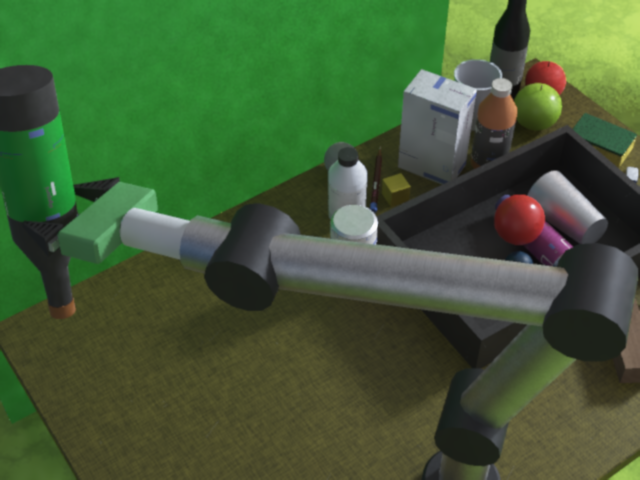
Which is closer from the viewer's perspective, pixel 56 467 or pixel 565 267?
pixel 565 267

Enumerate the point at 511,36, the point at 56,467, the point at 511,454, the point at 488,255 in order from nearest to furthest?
1. the point at 511,454
2. the point at 488,255
3. the point at 511,36
4. the point at 56,467

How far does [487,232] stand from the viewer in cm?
155.4

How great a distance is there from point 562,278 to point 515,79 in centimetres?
86.9

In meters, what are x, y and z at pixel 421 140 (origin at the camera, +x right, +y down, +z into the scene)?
(0.161, -0.157, 1.581)

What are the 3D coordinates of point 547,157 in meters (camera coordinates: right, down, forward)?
(0.368, -0.134, 1.618)

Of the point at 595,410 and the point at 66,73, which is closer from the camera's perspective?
the point at 595,410

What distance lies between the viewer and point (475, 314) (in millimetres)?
942

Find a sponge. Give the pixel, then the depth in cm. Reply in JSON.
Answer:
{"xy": [606, 138], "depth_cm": 164.9}

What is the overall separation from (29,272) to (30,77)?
82.7cm

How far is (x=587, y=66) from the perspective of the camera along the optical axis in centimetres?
278.4

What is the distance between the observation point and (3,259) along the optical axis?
1738 mm

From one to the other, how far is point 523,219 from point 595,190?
8.84 inches

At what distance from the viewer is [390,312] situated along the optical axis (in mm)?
1457

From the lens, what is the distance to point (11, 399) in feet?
6.540

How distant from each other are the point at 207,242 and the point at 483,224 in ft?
2.199

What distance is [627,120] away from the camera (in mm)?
2638

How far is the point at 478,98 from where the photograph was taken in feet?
5.397
